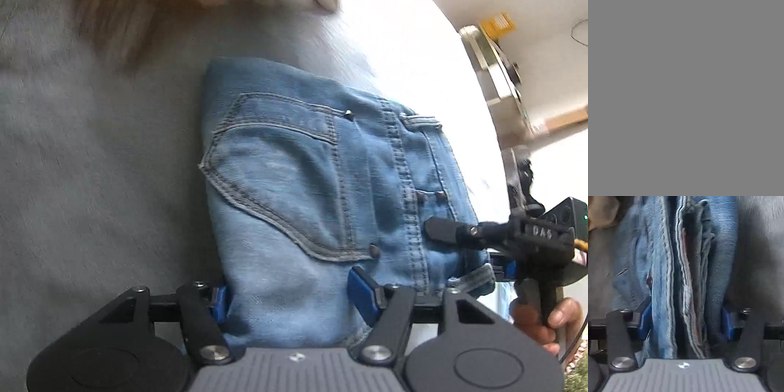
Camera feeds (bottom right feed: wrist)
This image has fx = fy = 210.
(1) checking depth order, the spot at [628, 363] or the spot at [777, 206] nearer the camera? Answer in JSON.
Solution: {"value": "spot at [628, 363]"}
(2) does the spot at [598, 324] exceed 170 millimeters in distance from the camera
Answer in JSON.
Solution: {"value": false}
(3) Find the distance between the spot at [736, 315] and the camera. Measure in mm. Answer in JSON.
Solution: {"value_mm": 102}
(4) Need the closer of the spot at [766, 214] and the spot at [696, 244] to the camera. Answer in JSON.
Solution: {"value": "spot at [696, 244]"}
(5) Taking depth into account, what's the distance between the spot at [598, 324] and the spot at [736, 315] in mm? Answer in JSON.
Solution: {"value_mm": 66}
(6) Based on this photo, what's the distance between the spot at [628, 363] and the spot at [766, 214] in mm? Answer in JSON.
Solution: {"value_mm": 147}
(7) How far into the scene is the spot at [773, 258], counting from the camera in mm? Answer in JSON.
Solution: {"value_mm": 151}
